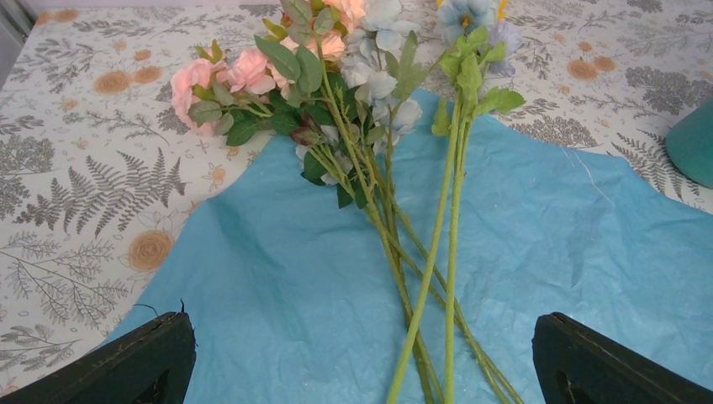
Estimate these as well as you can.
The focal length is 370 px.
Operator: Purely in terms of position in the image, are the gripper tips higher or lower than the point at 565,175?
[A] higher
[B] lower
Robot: B
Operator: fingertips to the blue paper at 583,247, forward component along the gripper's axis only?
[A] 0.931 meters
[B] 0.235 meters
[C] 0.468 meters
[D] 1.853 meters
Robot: B
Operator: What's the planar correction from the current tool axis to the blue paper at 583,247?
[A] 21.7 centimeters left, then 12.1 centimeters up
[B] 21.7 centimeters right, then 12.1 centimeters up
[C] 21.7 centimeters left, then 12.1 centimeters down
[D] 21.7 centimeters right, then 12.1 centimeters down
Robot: D
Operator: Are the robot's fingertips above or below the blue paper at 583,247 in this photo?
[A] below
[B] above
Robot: A
